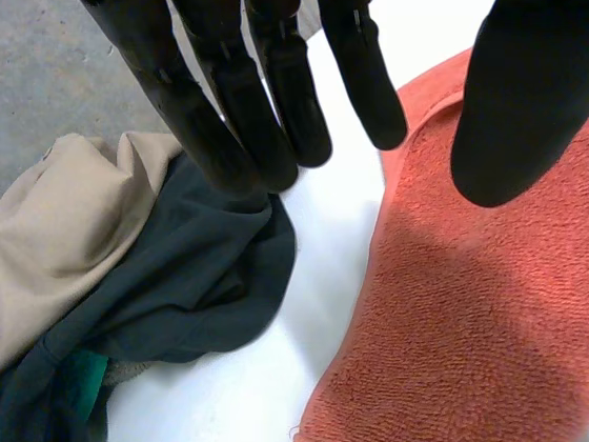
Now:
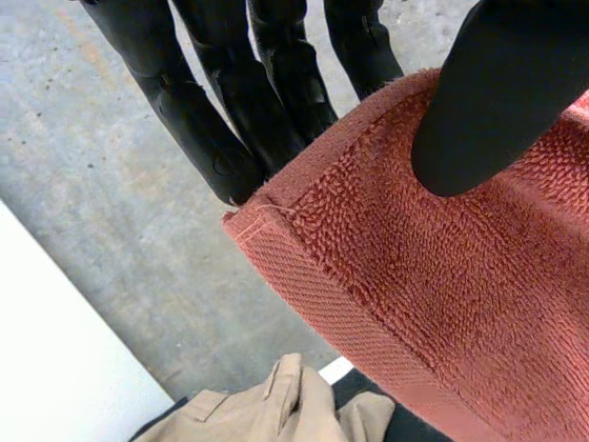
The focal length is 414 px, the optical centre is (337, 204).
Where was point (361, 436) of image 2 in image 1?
[125, 155]
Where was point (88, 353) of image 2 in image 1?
out of view
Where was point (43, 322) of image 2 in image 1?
out of view
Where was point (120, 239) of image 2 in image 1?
out of view
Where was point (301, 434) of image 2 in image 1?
[44, 170]
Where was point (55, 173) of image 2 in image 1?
out of view
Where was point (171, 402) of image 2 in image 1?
out of view
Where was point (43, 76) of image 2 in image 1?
out of view
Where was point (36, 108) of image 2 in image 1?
out of view
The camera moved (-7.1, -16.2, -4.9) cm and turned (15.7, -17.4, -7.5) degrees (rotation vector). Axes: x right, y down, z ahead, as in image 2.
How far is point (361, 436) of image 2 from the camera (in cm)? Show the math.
In image 1: (125, 155)
Lens distortion: small
Corrected for the turn = (125, 155) rotated by (-15.7, 17.4, 7.5) degrees = (267, 252)
Disparity in y = 252 − 436 = -184 px
Pixels from centre = 252 − 204 = 48 px
Depth = (focal length × move down − pixels from centre × move ahead) / disparity = (414 × (-16.2) − 48 × (-4.9)) / (-184) = (-6706.8 − (-235.2)) / (-184) = -6471.6 / (-184) = 35.2 cm
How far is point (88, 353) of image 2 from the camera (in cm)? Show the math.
In image 1: out of view, so can't triangulate
Depth by eye ≈ 56.2 cm
